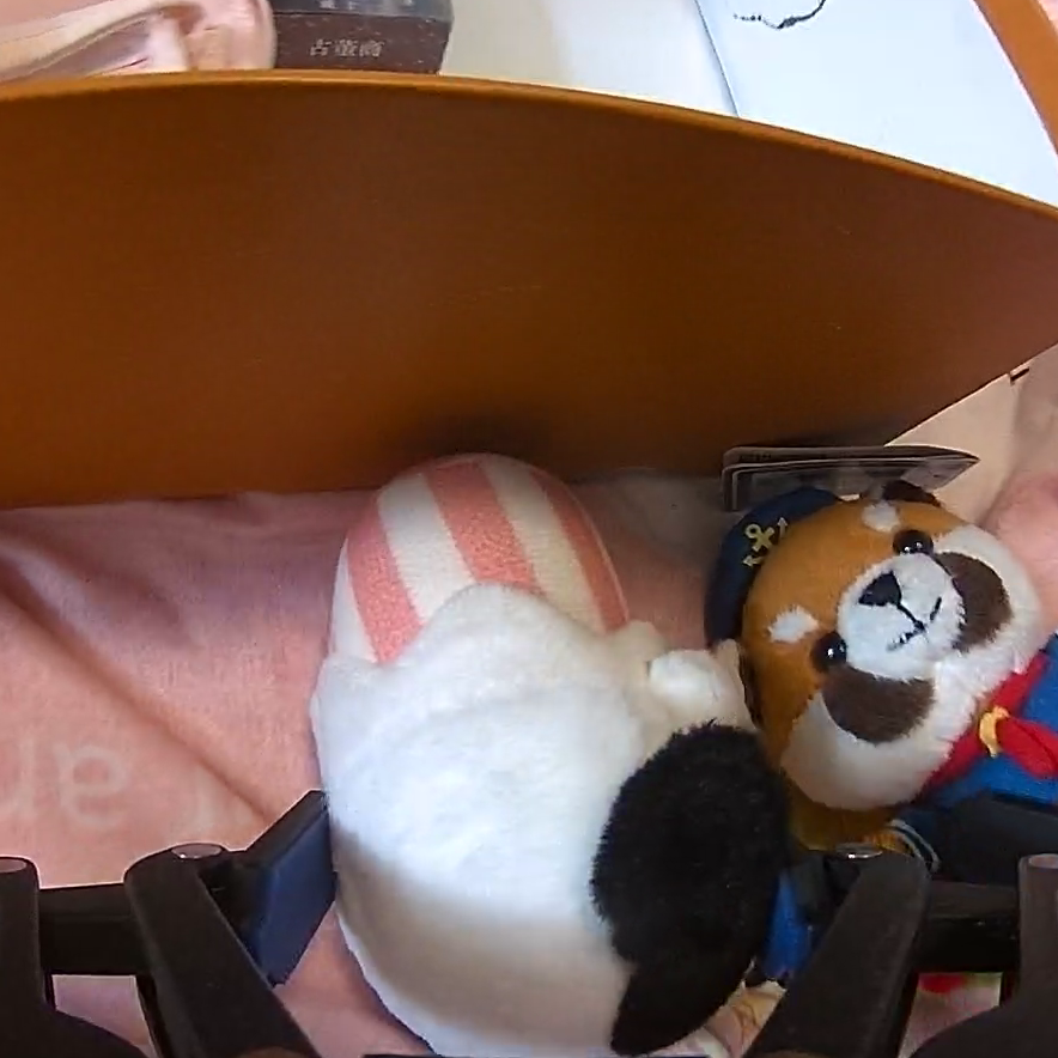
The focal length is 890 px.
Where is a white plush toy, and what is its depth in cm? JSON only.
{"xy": [554, 796], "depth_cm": 11.3}
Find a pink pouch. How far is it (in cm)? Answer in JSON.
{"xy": [68, 13], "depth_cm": 12.0}
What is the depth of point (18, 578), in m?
0.153
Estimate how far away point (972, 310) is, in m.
0.133
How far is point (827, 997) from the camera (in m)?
0.069
